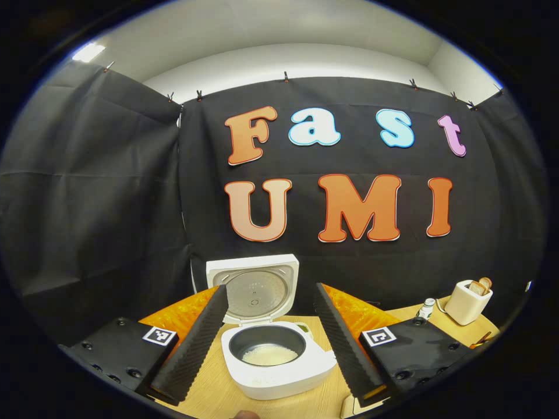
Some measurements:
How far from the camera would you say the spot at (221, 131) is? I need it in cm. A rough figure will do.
about 86 cm
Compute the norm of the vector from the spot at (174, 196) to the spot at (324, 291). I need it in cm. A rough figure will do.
about 93 cm
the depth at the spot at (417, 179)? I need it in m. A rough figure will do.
about 0.65 m
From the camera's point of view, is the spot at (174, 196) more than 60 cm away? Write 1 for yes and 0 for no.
1
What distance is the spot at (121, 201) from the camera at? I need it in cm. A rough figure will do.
about 54 cm
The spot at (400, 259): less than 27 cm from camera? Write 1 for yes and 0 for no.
0
